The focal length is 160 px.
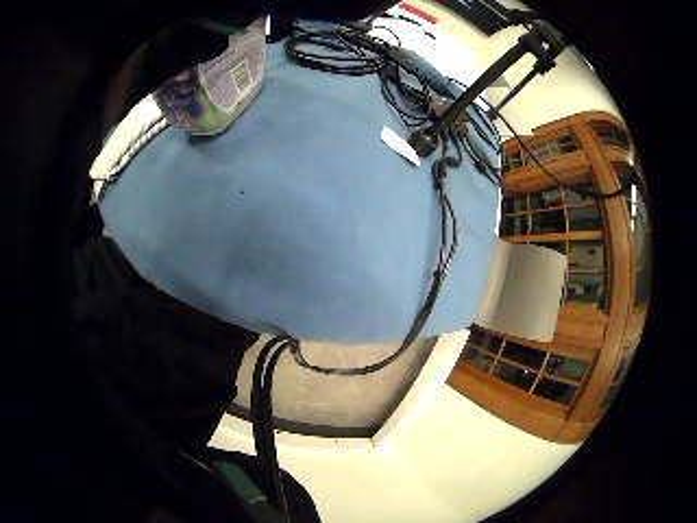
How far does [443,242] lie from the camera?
0.194 metres

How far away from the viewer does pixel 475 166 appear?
0.254 meters

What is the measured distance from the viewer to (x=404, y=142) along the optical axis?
16.2 cm
